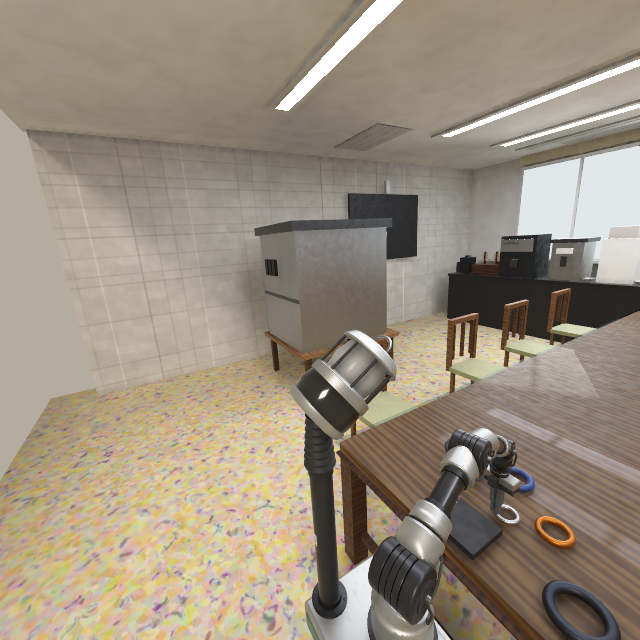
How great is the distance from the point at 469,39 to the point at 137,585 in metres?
4.196

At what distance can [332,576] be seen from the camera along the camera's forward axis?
2.362 ft

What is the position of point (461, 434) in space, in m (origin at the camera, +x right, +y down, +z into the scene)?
(0.398, 0.322, 0.850)

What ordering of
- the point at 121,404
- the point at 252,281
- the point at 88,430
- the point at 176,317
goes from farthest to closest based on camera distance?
1. the point at 252,281
2. the point at 176,317
3. the point at 121,404
4. the point at 88,430

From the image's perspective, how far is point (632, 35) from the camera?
2.298 meters

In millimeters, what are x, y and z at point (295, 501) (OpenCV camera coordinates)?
(-180, 1330, 2218)

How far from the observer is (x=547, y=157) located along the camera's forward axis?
557.2cm

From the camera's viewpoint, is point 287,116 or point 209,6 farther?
point 287,116

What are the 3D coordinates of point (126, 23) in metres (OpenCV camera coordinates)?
(-1.193, -1.828, 1.866)

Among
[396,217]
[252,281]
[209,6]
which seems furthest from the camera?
[396,217]

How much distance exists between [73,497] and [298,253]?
2.827 metres

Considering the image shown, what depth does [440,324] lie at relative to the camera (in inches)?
249.36

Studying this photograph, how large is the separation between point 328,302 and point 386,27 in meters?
2.318

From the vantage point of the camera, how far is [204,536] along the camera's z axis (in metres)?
1.992

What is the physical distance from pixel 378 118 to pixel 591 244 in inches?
150.62

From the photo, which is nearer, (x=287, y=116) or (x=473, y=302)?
(x=287, y=116)

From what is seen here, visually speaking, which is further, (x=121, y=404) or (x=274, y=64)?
(x=121, y=404)

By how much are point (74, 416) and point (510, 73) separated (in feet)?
19.029

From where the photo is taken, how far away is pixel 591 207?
205.30 inches

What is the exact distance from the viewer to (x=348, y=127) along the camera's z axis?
3825mm

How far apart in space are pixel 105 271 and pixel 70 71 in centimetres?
218.5

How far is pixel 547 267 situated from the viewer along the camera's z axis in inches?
212.38

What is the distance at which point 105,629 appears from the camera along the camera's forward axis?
153.0cm
